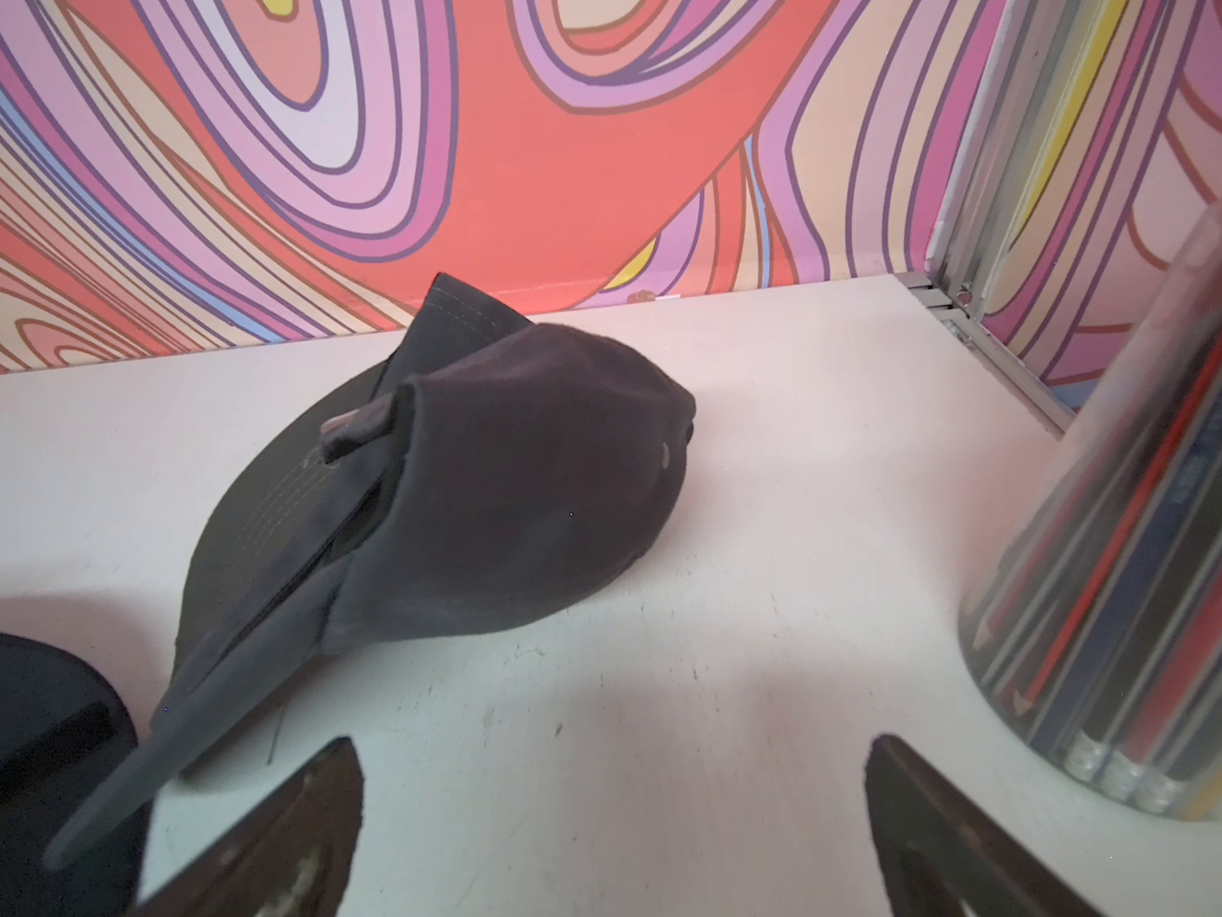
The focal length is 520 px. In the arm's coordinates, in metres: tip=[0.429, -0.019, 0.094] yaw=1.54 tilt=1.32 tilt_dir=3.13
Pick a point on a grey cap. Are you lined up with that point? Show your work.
Grey cap: at (495, 501)
Where the gripper would land if lowered vertically: (639, 895)
Offset right in the image ≈ -0.030 m
Offset up in the image ≈ 0.049 m
Image right, in the arm's axes = (cos(yaw), sin(yaw)) = (cos(1.54), sin(1.54)) = (0.031, 1.000)
Image up, in the arm's axes = (-sin(yaw), cos(yaw)) = (-1.000, 0.031)
Move = offset right · image right + offset up · image up = -0.030 · (0.031, 1.000) + 0.049 · (-1.000, 0.031) = (-0.050, -0.028) m
Goal = tip + move = (0.429, -0.019) + (-0.050, -0.028) = (0.379, -0.047) m
Distance to move = √((-0.050)² + (-0.028)²) = 0.057 m
Lined up (within 0.02 m)? 0.057 ≥ 0.02, so no
